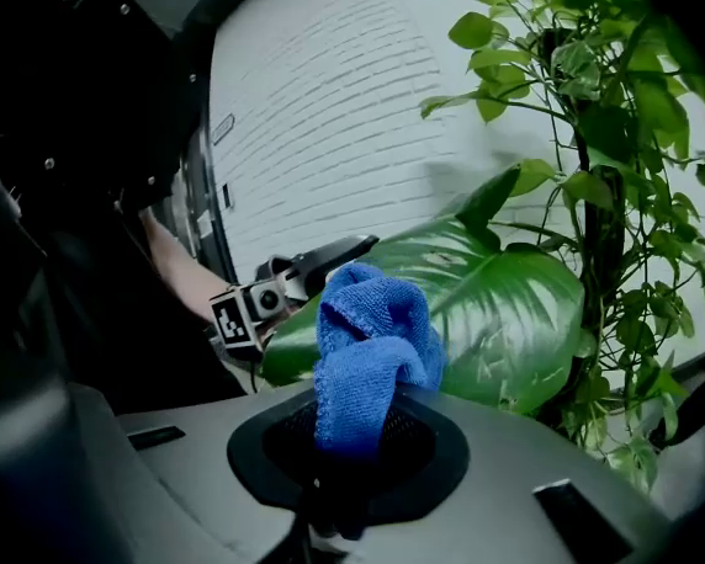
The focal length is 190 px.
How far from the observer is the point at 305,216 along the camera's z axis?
32.65 inches

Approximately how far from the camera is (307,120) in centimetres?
66.2

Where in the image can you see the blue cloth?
(374, 338)

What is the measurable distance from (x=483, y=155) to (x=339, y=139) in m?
0.540

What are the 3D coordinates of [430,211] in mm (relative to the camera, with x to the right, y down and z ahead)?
(276, -250, 606)

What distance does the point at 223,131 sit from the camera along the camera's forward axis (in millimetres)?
877

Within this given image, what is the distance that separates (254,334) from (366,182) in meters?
0.681

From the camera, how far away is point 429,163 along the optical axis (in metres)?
0.551

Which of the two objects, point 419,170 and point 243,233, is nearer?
point 419,170

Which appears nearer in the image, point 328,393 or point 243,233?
point 328,393

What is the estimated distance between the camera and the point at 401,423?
2.64 inches

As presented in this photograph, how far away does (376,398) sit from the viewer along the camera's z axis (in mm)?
70

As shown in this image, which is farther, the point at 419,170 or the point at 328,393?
the point at 419,170

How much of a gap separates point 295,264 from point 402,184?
0.580m

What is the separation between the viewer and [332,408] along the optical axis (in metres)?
0.069

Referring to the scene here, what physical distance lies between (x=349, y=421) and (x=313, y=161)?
893 mm

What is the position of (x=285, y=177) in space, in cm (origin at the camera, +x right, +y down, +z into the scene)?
(-32.5, -50.6, 80.5)

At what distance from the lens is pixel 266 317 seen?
0.535 feet
